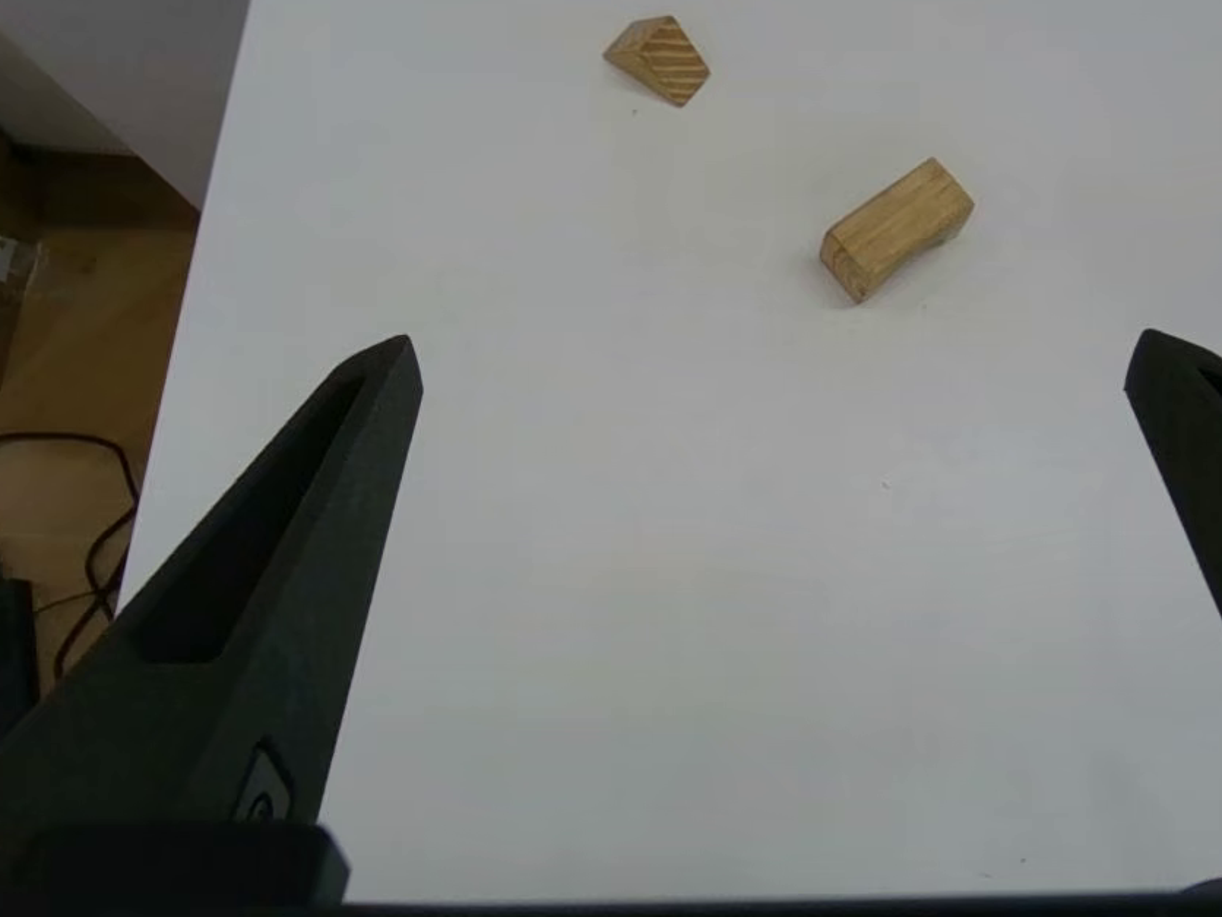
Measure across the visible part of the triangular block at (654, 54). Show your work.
Physical size ~ 4.5 cm
Endpoints: (627, 27), (694, 94)
Size in the image = sqrt((694 - 627)**2 + (94 - 27)**2) = 95 px
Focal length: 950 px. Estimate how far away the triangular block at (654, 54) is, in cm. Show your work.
Distance from the camera = focal length * physical size / size in the image = 950 * 4.5 / 95 = 45.0 cm
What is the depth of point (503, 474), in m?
0.40
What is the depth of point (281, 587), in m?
0.08
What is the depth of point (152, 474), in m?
0.39
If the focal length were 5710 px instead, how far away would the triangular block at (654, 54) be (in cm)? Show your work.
Distance from the camera = focal length * physical size / size in the image = 5710 * 4.5 / 95 = 270.5 cm
